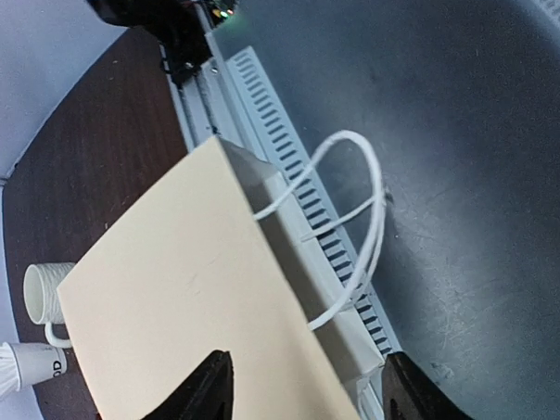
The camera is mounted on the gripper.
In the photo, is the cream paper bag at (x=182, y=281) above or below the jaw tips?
Above.
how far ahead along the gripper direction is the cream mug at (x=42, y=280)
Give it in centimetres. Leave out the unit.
18.7
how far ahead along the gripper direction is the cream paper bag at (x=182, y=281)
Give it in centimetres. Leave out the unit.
10.0
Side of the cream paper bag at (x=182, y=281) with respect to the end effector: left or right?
left
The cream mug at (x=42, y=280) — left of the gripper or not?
Yep.
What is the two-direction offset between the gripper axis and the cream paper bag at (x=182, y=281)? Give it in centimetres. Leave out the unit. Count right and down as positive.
(-8.8, 4.5)
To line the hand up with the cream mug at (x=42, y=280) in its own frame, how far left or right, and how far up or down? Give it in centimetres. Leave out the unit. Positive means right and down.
(-37.6, 14.3)
